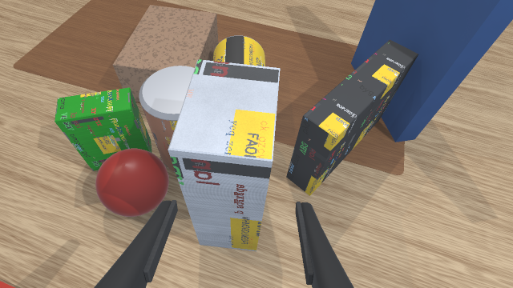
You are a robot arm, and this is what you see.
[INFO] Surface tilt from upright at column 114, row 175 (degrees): 69
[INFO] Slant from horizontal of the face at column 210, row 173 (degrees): 90
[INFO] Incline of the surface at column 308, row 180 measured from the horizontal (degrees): 90
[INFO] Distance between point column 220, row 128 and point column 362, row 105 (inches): 6
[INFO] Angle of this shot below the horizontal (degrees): 55
